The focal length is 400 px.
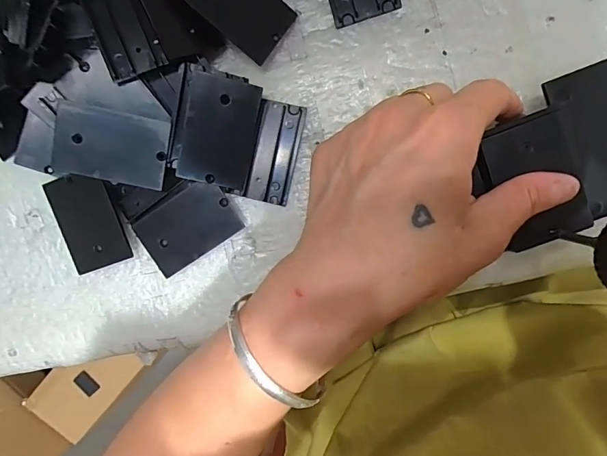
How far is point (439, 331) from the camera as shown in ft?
0.917

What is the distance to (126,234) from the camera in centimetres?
22.7

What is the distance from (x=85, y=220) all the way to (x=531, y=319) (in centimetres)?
26.9

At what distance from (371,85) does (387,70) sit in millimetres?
11

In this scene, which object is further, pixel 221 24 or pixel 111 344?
pixel 111 344

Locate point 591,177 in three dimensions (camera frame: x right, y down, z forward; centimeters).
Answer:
(14.0, -2.4, 19.3)

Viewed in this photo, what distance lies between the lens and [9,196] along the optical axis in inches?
9.39

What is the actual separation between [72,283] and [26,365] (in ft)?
0.222

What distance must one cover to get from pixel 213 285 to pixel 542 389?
0.172 meters

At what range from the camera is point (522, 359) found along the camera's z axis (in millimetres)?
241

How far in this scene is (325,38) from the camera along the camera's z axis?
21.6 centimetres

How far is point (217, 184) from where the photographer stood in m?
0.218

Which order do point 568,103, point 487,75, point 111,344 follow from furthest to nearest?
point 111,344
point 487,75
point 568,103

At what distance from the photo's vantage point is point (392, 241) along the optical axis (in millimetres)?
143

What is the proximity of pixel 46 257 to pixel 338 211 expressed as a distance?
0.189m

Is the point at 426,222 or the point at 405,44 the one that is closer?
the point at 426,222

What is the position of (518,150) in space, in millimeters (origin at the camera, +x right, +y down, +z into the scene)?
(99, -35, 182)

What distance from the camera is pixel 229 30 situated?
0.204 m

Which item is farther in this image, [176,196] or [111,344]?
[111,344]

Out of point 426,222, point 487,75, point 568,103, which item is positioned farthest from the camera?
point 487,75

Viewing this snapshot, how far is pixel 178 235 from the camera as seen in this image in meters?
0.225

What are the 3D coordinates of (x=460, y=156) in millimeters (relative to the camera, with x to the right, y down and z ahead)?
(58, -26, 146)

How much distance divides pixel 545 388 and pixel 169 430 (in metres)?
0.166
